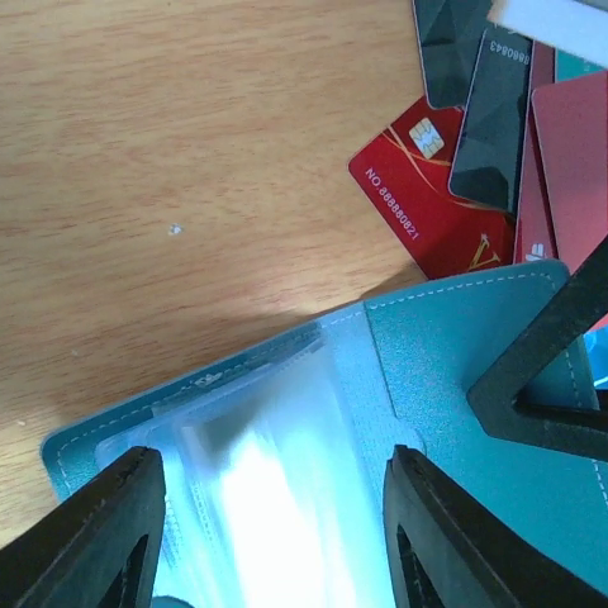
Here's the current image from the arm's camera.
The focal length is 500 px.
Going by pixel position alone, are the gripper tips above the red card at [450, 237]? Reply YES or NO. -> NO.
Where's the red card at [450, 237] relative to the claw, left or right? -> For the red card at [450, 237], it's right.
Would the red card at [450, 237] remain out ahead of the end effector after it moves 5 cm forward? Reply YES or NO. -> YES.
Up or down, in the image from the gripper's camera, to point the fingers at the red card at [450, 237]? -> Should be up.
